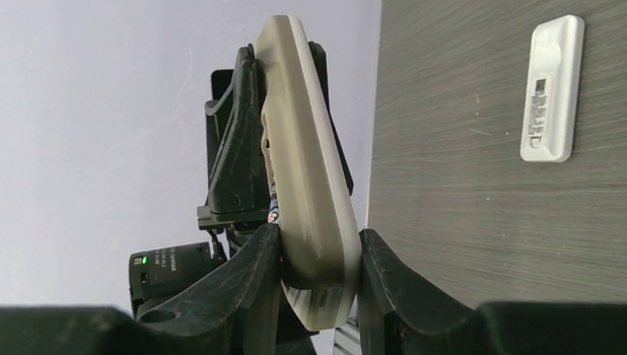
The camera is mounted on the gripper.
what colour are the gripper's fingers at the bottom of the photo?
the gripper's fingers are black.
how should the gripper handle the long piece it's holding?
keep a steady, gentle grip on its sides and move it slowly so it doesn't slip or twist.
I need to know: is the spot at (546, 247) nearer the camera than point (28, 25) is? Return a boolean.
True
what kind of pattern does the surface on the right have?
it has a streaky wood-grain pattern with a few light scuffs.
Is point (130, 54) or is the spot at (553, 86) the farther one from the camera?
Point (130, 54) is the more distant one.
